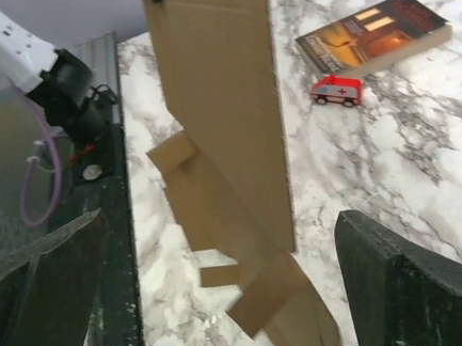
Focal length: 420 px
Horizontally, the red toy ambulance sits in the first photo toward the right.
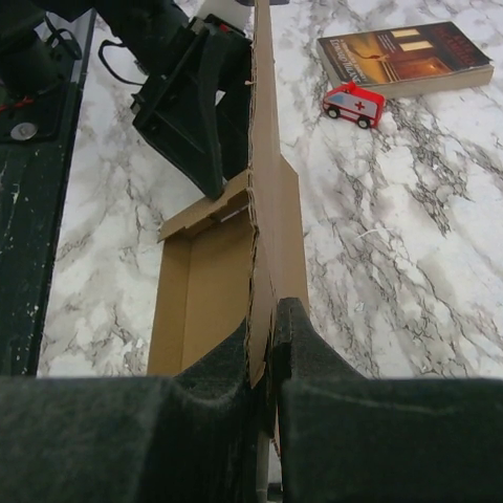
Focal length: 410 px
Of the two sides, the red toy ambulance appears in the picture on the right.
